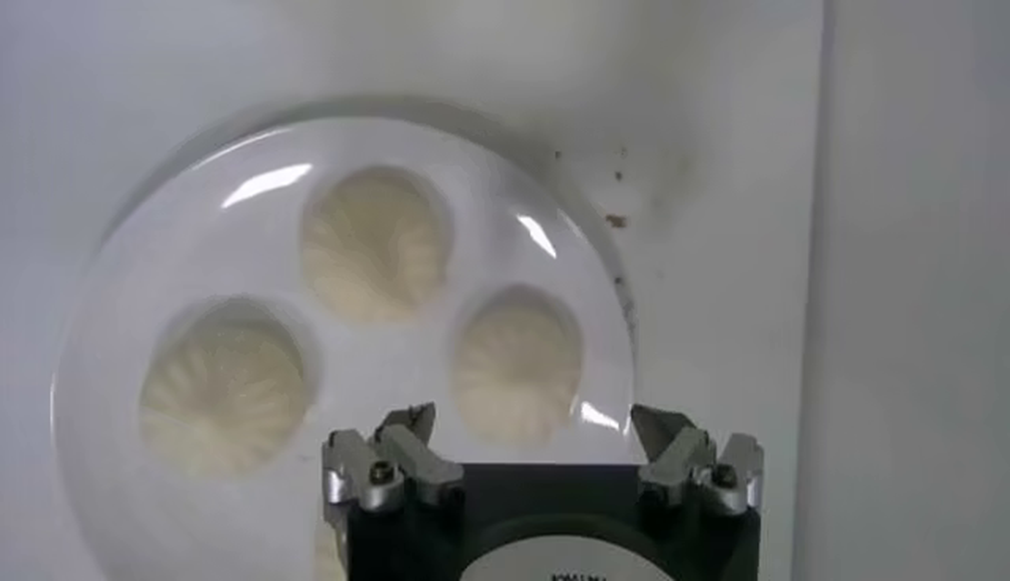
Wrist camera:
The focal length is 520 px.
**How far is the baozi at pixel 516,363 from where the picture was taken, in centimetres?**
32.4

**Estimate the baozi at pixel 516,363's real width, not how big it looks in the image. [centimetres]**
8.0

